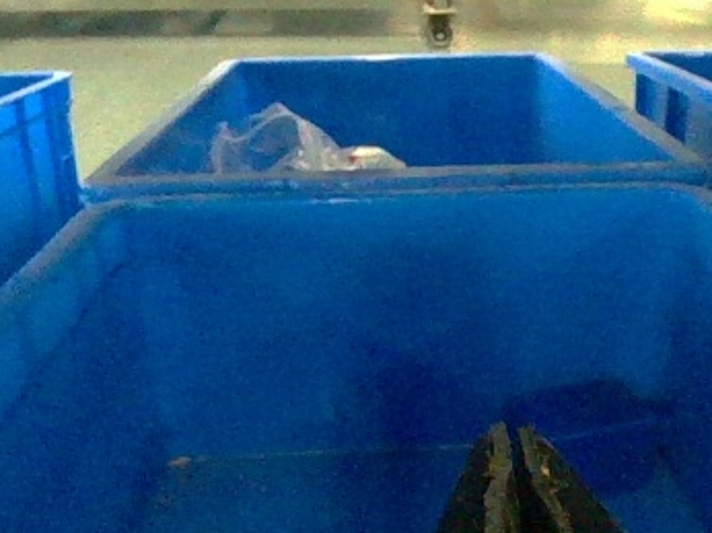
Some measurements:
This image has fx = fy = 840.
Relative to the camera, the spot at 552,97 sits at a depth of 78.3 centimeters.
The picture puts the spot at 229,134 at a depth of 73.4 centimeters.
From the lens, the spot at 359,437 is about 48.0 centimeters away.
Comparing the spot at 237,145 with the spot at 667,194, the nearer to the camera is the spot at 667,194.
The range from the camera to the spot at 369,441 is 48.1 centimeters.
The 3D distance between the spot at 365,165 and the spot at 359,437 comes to 35.5 centimeters.
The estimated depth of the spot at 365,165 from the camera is 77.8 centimeters.
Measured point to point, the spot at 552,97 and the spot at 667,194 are 38.3 centimeters apart.
